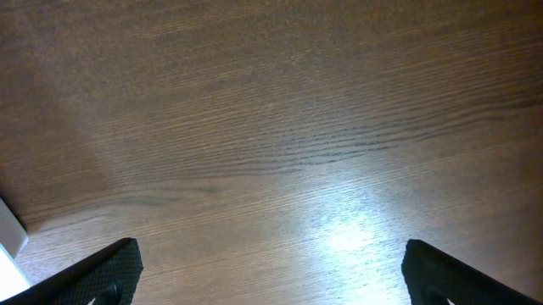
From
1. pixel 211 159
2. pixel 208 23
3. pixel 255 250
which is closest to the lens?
pixel 208 23

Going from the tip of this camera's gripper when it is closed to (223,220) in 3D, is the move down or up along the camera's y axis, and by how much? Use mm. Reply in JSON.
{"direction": "down", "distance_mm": 29}

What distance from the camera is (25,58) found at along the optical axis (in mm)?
200

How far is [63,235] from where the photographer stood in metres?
0.25

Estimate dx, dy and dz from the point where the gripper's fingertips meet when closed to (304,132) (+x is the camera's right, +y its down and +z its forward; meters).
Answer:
(0.030, -0.051, 0.137)

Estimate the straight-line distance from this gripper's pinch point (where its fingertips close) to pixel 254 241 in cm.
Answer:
17.6

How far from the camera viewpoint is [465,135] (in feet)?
0.80

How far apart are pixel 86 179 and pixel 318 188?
201 millimetres

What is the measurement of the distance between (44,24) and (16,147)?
10.1cm

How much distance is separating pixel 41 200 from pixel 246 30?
0.737 feet

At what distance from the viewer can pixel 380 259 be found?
0.919 ft

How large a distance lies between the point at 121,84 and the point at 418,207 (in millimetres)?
284

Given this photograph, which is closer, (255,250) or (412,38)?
(412,38)

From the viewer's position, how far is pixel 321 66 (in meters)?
0.22

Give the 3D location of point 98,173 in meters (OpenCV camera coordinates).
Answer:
(-0.143, 0.018, 0.230)

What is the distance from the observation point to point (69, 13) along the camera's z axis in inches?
7.58

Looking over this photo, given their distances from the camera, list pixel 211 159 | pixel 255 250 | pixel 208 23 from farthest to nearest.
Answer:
pixel 255 250, pixel 211 159, pixel 208 23

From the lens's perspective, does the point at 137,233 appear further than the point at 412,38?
Yes

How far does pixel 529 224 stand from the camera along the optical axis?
0.28m

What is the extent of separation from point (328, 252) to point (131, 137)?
21.0cm

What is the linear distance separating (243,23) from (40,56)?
0.15 metres

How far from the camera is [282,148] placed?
9.27 inches

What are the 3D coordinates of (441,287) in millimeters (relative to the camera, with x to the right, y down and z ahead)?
(47, 37, 74)

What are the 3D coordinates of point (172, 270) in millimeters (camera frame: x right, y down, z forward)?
(-94, 116, 266)

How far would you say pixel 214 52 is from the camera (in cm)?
20.8

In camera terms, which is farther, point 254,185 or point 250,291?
point 250,291

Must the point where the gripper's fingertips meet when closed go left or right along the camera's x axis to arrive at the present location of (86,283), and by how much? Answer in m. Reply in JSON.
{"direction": "left", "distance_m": 0.046}
